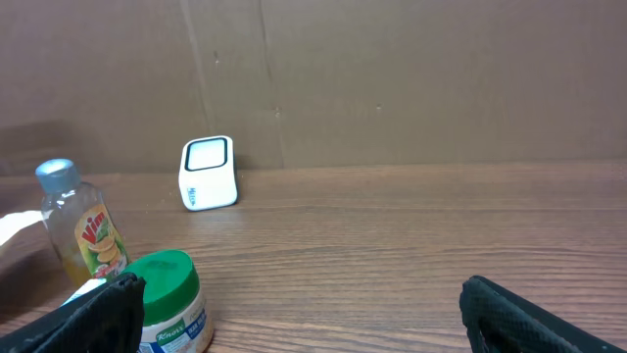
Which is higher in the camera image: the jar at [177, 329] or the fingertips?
The fingertips.
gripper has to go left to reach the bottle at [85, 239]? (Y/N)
Y.
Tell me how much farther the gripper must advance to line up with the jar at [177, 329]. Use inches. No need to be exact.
4
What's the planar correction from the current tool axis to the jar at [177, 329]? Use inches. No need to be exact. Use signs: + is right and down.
[-4, 6]
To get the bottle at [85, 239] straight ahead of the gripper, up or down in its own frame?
down
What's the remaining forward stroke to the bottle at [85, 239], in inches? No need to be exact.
8
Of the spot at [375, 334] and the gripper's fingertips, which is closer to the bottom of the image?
The spot at [375, 334].
